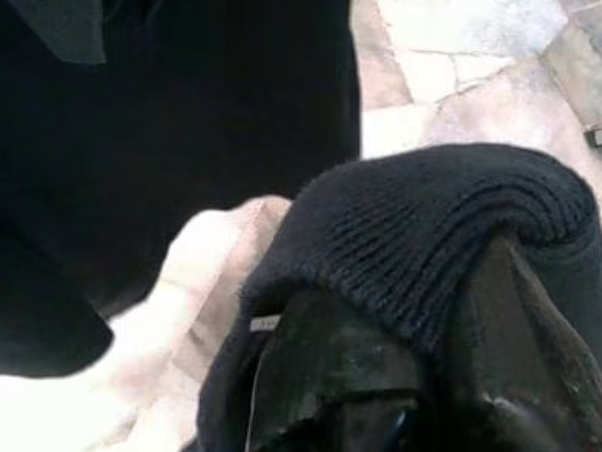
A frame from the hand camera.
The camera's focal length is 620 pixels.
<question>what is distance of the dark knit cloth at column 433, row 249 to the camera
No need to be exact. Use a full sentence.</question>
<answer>The distance from the camera to the dark knit cloth at column 433, row 249 is 0.07 m.</answer>
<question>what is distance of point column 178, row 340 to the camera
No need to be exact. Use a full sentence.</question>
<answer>The distance from the camera to point column 178, row 340 is 0.82 m.</answer>
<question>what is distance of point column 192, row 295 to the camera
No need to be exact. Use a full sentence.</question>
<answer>The distance from the camera to point column 192, row 295 is 0.85 m.</answer>
